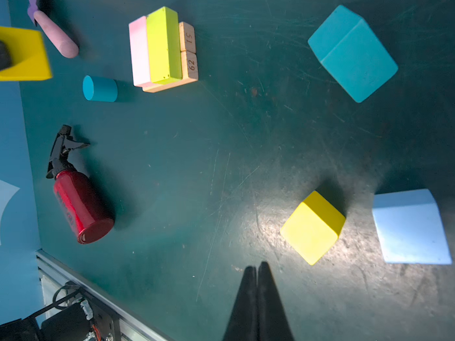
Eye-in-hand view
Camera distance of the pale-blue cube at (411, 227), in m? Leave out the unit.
0.116
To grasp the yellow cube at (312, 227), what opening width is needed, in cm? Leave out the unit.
4.0
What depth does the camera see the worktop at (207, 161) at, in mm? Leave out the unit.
229
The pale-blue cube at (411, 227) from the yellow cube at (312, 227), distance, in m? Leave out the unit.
0.053
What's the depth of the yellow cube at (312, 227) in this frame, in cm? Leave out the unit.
14.4
